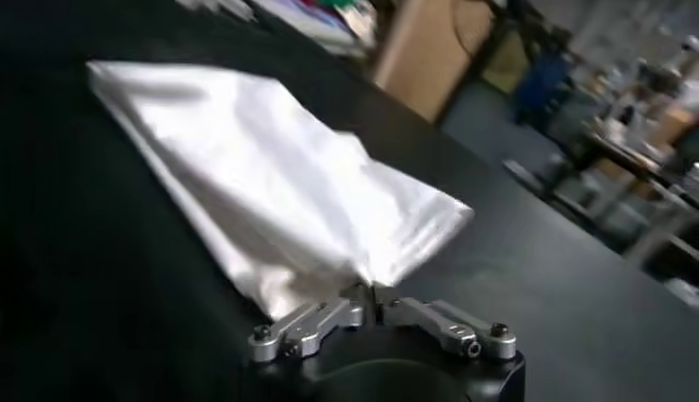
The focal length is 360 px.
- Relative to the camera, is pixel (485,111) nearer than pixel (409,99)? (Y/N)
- N
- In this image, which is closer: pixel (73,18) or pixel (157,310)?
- Pixel (157,310)
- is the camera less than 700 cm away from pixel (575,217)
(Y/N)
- Y
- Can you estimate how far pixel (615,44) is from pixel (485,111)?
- 291 cm
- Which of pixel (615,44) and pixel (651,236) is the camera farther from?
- Pixel (615,44)
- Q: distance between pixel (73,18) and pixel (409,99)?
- 178 cm
